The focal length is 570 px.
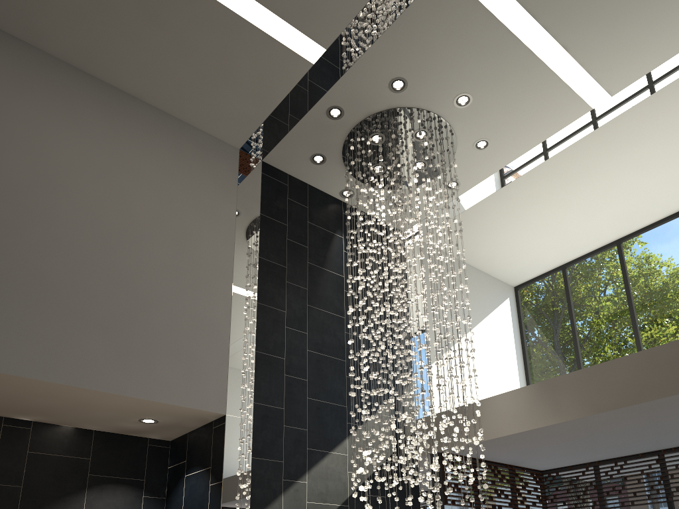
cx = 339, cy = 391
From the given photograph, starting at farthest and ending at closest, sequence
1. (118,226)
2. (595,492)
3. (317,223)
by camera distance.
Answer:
(595,492) > (317,223) > (118,226)

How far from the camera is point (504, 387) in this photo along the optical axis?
8640 mm

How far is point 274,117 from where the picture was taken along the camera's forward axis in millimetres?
6057

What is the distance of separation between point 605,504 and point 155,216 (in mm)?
6592

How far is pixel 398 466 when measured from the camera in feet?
22.2

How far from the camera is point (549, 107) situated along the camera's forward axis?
598 centimetres

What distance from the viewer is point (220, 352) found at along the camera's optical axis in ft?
18.5

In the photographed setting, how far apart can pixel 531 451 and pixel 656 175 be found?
3.72 m

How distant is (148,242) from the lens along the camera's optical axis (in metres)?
5.44

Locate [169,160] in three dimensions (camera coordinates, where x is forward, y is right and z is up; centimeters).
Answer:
(583, -174, 237)

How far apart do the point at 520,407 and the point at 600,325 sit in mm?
2863

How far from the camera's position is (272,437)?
5751 millimetres

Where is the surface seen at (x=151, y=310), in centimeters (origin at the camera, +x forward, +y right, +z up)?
(527, -173, 75)

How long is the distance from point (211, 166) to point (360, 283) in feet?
6.82

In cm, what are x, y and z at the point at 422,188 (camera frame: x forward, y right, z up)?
(718, 104, 255)

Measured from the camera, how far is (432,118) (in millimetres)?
6096

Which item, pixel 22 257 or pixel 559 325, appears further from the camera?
pixel 559 325

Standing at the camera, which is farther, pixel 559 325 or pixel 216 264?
pixel 559 325

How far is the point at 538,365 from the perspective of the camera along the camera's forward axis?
898 centimetres

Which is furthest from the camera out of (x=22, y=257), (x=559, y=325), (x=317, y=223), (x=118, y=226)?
(x=559, y=325)

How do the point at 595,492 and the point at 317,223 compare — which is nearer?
the point at 317,223

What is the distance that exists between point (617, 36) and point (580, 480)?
5.39m

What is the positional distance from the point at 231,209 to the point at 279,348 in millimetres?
1603
